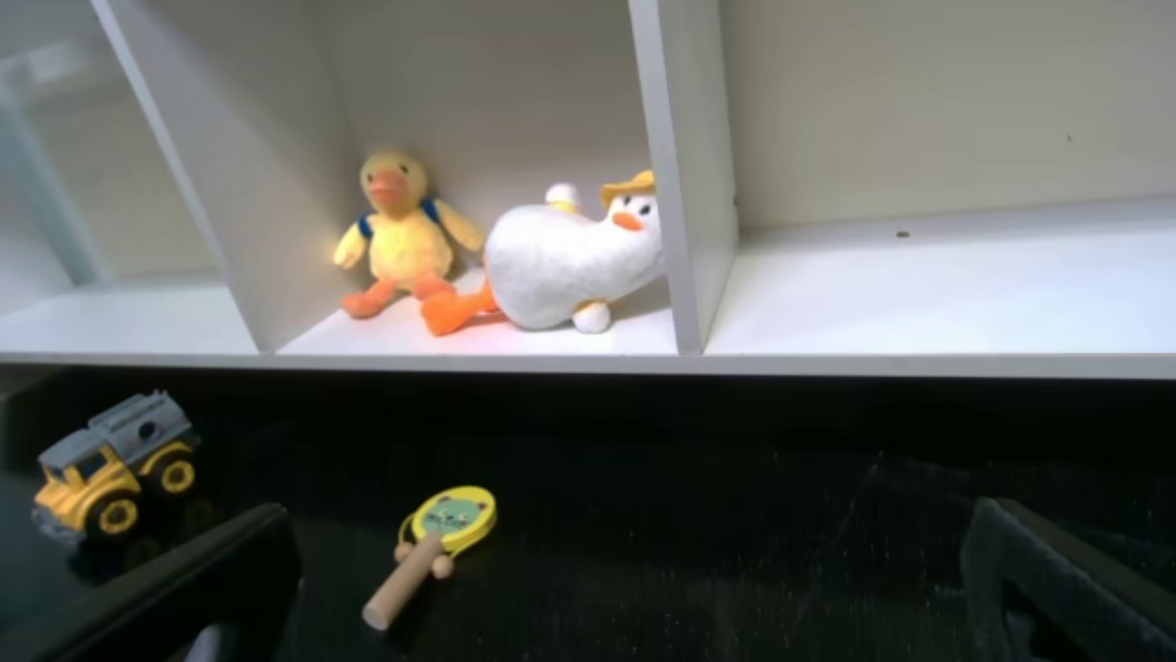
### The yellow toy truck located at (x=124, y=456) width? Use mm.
71mm.

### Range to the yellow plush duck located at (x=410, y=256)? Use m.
0.47m.

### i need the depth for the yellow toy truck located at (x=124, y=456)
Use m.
0.42m.

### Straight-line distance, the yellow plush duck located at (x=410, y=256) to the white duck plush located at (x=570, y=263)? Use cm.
18cm.

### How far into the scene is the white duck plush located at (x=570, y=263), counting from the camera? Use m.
0.35m.

